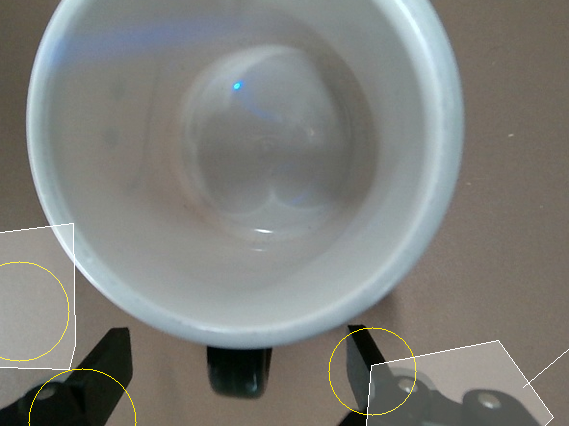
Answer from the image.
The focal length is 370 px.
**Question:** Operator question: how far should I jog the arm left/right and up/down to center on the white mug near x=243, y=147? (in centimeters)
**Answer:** Go 0.2 centimeters right and 8.1 centimeters up.

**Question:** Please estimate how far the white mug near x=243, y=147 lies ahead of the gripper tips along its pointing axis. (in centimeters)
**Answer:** Still 0.8 centimeters.

